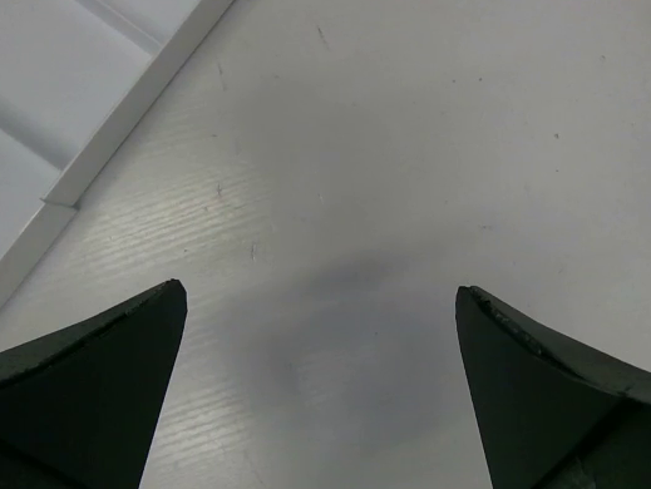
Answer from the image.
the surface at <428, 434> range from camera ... 12 in
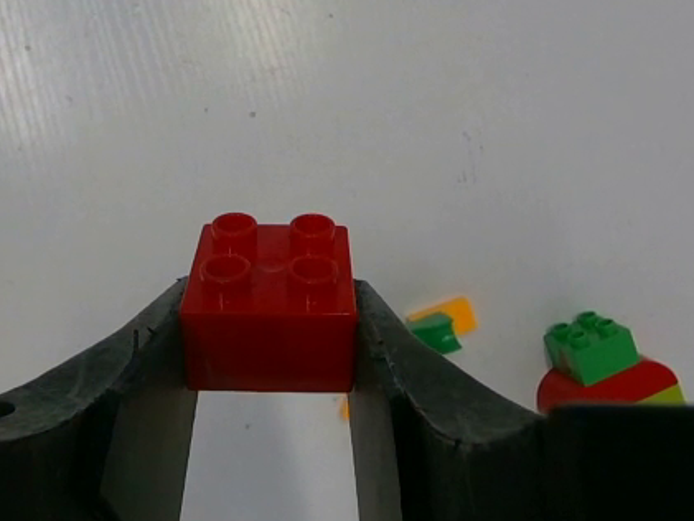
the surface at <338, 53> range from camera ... 12 in
